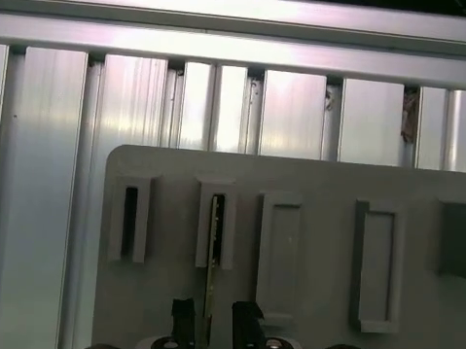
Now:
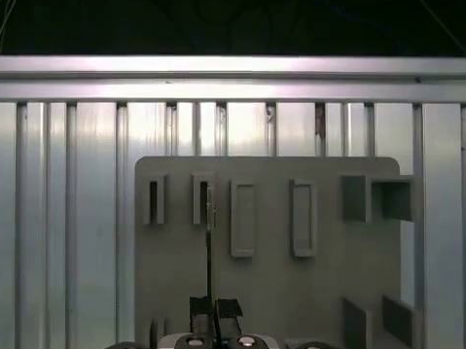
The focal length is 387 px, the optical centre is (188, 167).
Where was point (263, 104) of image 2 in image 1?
[322, 78]
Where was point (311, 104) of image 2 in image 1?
[399, 86]
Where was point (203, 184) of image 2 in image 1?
[218, 198]
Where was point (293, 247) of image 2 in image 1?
[357, 314]
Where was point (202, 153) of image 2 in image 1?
[218, 146]
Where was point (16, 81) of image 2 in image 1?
out of view
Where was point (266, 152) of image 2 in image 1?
[318, 153]
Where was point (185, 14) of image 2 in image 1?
hidden
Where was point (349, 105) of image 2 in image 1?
[459, 94]
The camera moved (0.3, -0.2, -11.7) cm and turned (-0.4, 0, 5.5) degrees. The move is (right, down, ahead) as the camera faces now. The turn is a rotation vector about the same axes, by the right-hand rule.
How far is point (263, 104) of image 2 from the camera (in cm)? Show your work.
Same point in image 1: (322, 78)
Lens distortion: small
With the camera's turn undone = (322, 78) rotated by (0.4, 0, -5.5) degrees = (313, 63)
Shift in x = 313 - 263 = 50 px
Pixels from centre = 313 - 188 = 125 px
Depth = (focal length * move right - pixels from centre * move ahead) / shift = (387 * 0.3 - 125 * (-11.7)) / 50 = (116.1 - (-1462.5)) / 50 = 1578.6 / 50 = 31.6 cm
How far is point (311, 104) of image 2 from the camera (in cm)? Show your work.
Same point in image 1: (399, 86)
Lens distortion: small
With the camera's turn undone = (399, 86) rotated by (0.4, 0, -5.5) degrees = (390, 63)
Shift in x = 390 - 311 = 79 px
Pixels from centre = 390 - 188 = 202 px
Depth = (focal length * move right - pixels from centre * move ahead) / shift = (387 * 0.3 - 202 * (-11.7)) / 79 = (116.1 - (-2363.4)) / 79 = 2479.5 / 79 = 31.4 cm
